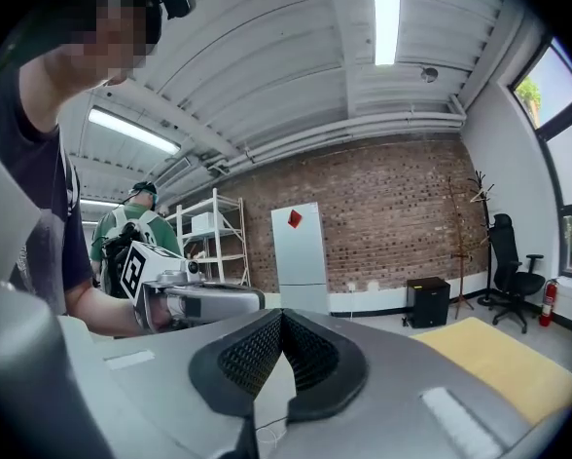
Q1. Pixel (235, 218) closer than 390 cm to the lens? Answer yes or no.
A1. yes

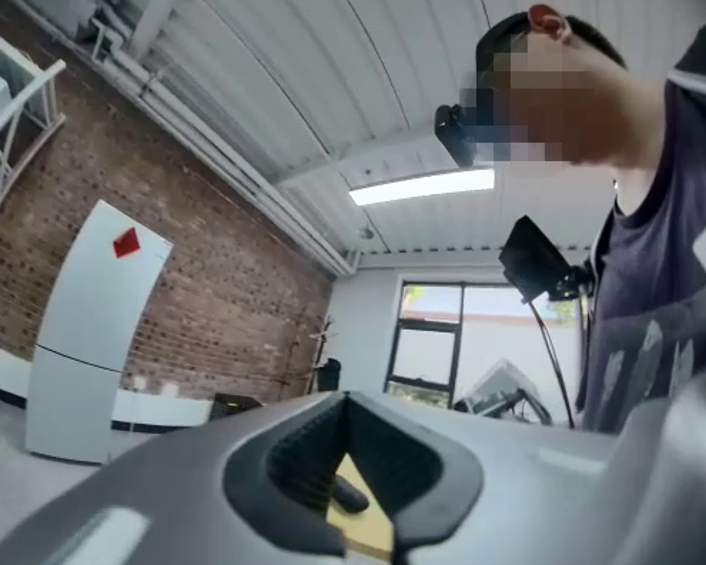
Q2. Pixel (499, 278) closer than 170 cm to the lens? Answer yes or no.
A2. no

